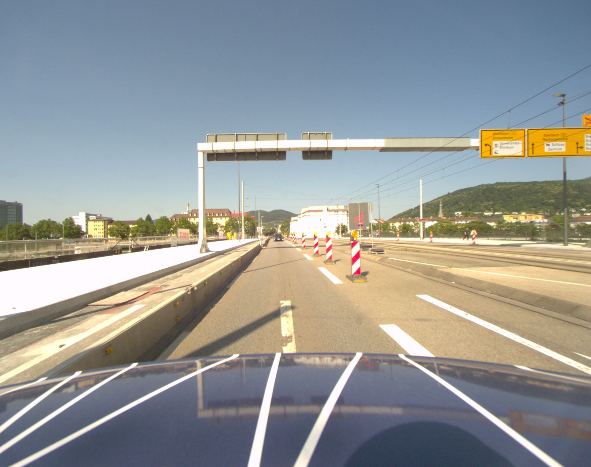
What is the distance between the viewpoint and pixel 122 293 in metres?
6.66

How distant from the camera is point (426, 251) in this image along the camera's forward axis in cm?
1529

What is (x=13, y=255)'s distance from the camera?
8793mm

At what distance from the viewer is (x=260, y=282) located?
788 centimetres

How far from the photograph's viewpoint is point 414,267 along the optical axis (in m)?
9.24

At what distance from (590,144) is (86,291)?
97.2 ft

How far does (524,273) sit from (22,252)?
1836 cm

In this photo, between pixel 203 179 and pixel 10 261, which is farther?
pixel 203 179

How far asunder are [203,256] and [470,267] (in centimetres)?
1331

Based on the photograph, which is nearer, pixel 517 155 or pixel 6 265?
pixel 6 265

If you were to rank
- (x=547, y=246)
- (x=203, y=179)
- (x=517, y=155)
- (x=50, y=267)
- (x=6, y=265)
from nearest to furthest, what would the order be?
1. (x=6, y=265)
2. (x=50, y=267)
3. (x=203, y=179)
4. (x=517, y=155)
5. (x=547, y=246)

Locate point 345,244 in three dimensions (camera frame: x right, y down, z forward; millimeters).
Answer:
(4984, 1149, 25321)

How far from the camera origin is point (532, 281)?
673 cm

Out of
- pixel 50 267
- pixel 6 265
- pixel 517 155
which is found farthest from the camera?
pixel 517 155

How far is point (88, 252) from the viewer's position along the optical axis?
12.7 m

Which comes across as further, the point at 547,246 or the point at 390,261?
the point at 547,246

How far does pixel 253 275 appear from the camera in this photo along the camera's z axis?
30.1ft

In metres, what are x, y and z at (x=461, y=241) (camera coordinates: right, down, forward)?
(21.23, 0.97, 32.79)

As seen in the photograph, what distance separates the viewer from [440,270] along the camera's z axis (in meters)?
8.49

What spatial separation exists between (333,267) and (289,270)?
2.00 meters

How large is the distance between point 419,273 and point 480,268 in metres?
2.24

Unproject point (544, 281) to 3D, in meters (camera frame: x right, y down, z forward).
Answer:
(6.38, 1.23, 6.70)

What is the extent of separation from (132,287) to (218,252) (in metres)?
10.5
